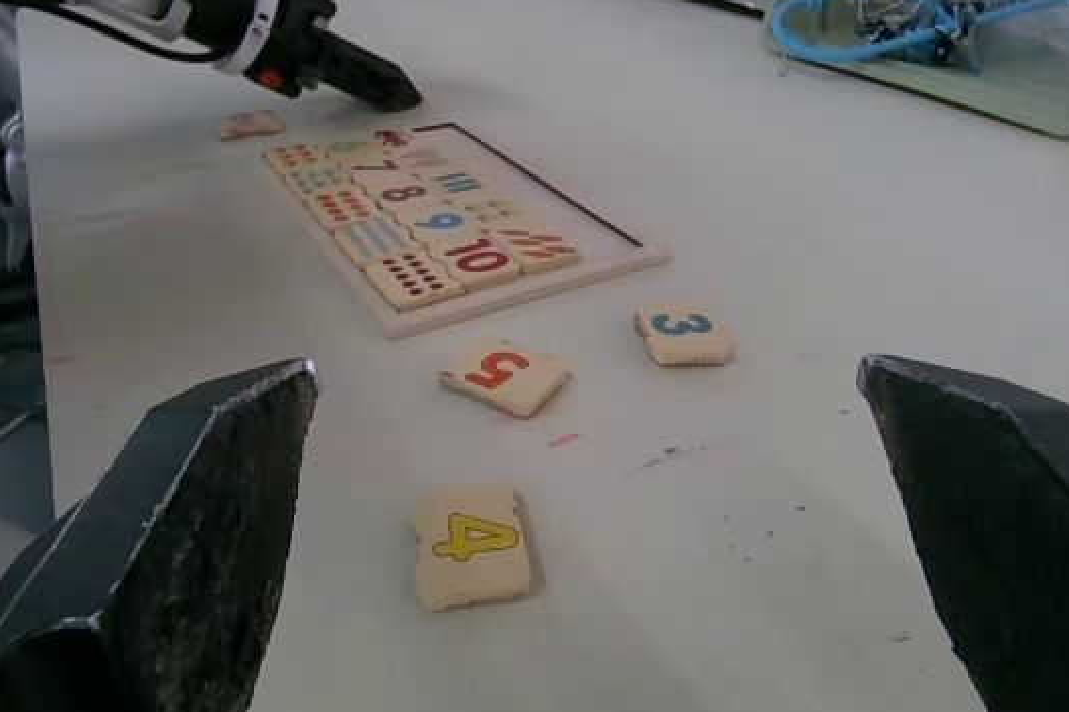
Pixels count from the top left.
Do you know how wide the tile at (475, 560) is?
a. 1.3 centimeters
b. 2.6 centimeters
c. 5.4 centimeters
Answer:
b
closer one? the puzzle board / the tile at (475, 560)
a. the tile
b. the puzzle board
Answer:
a
